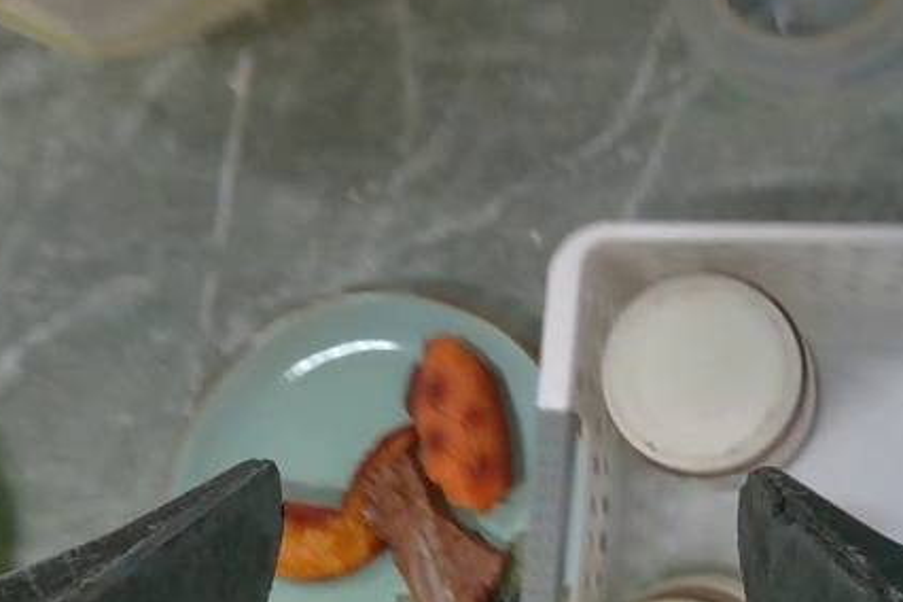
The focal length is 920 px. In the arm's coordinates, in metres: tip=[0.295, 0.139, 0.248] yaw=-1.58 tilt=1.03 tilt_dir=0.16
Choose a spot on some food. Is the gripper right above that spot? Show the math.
Food: pixel (456, 395)
Going straight down, the gripper lands at: (690, 490)
Gap right in the picture ≈ -0.092 m
Gap up in the picture ≈ 0.038 m
Picture right, in the arm's axes = (cos(yaw), sin(yaw)) = (cos(-1.58), sin(-1.58)) = (-0.009, -1.000)
Picture up, in the arm's axes = (-sin(yaw), cos(yaw)) = (1.000, -0.009)
Move = gap right · picture right + gap up · picture up = -0.092 · (-0.009, -1.000) + 0.038 · (1.000, -0.009) = (0.039, 0.092) m
New position = tip + move = (0.295, 0.139) + (0.039, 0.092) = (0.334, 0.231) m
Distance to move = √(0.039² + 0.092²) = 0.100 m
Lined up (within 0.02 m)? 0.100 ≥ 0.02, so no
